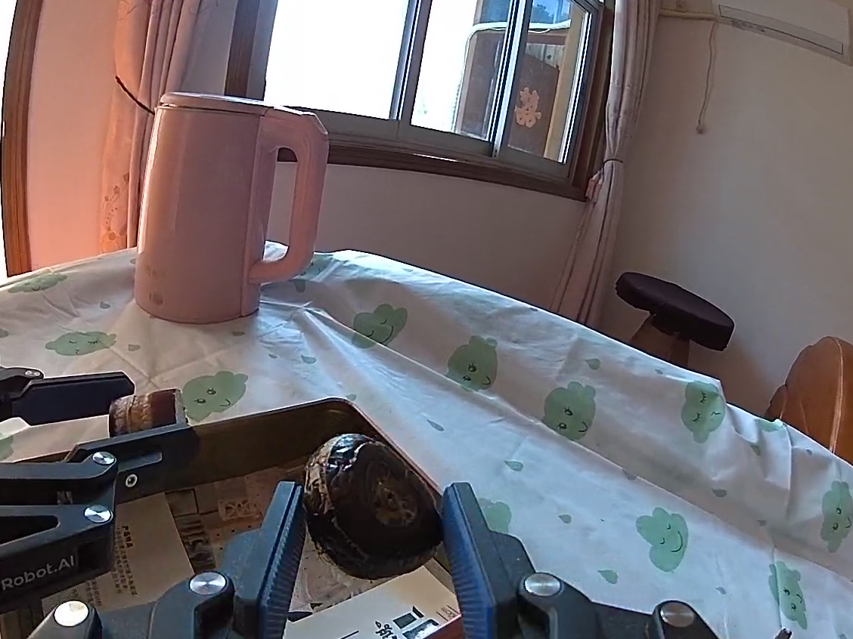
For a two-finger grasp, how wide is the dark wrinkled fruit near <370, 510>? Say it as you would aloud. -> thirty-nine millimetres
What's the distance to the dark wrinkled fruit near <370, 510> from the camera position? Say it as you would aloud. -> one hundred nine millimetres
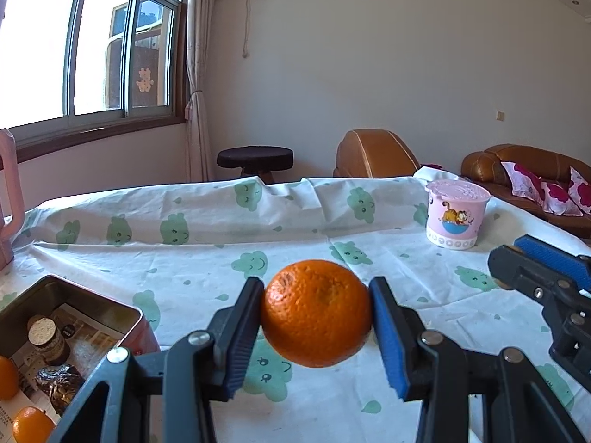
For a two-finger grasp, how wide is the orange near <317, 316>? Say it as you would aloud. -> forty-two millimetres
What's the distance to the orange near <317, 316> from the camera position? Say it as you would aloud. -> ninety-six millimetres
